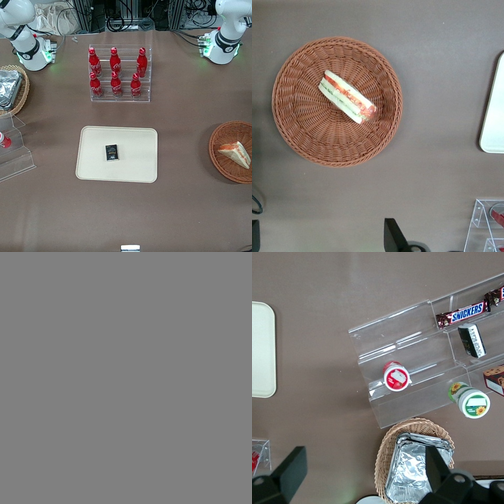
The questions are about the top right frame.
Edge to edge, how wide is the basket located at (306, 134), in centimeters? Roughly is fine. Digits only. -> 29
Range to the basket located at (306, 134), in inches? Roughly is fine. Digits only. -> 22
